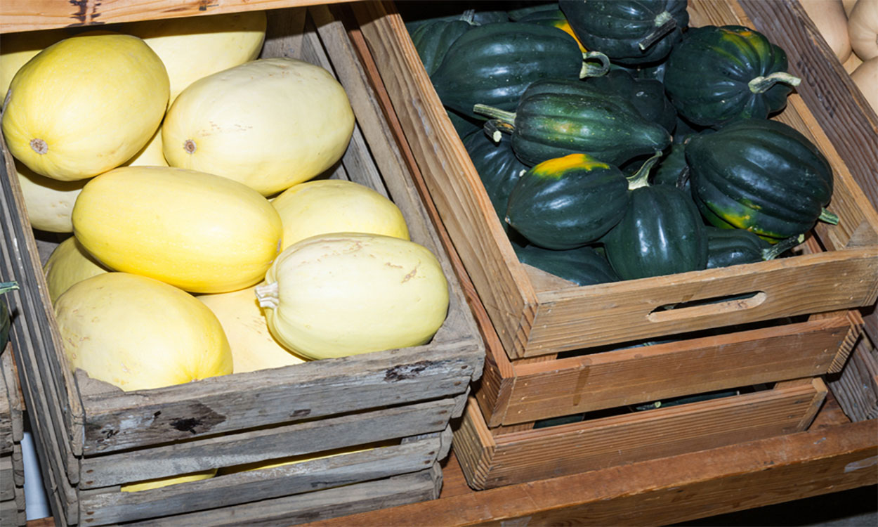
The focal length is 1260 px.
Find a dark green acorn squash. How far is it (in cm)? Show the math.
Location: (576, 125)
Endpoints: (476, 111), (669, 135)
Size in pixels = sqrt((669 - 476)^2 + (135 - 111)^2) = 194 px
Real size ≈ 21.0 cm
Distance = focal length * real size / size in pixels = 1260 * 21.0 / 194 = 136.4 cm
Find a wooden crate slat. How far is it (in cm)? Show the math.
Location: (273, 395)
Endpoints: (86, 429), (473, 361)
Size in pixels = sqrt((473 - 86)^2 + (429 - 361)^2) = 393 px
Real size ≈ 36.1 cm
Distance = focal length * real size / size in pixels = 1260 * 36.1 / 393 = 115.7 cm
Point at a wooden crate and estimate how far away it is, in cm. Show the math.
Location: (631, 436)
Endpoints: (459, 459), (820, 404)
Size in pixels = sqrt((820 - 459)^2 + (459 - 404)^2) = 365 px
Real size ≈ 40.9 cm
Distance = focal length * real size / size in pixels = 1260 * 40.9 / 365 = 141.2 cm
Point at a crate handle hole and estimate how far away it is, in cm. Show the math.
Location: (706, 306)
Endpoints: (646, 316), (768, 297)
Size in pixels = sqrt((768 - 646)^2 + (316 - 297)^2) = 123 px
Real size ≈ 12.8 cm
Distance = focal length * real size / size in pixels = 1260 * 12.8 / 123 = 131.1 cm
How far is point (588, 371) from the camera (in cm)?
130.5
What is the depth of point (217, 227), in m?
1.213
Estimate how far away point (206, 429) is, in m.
1.153
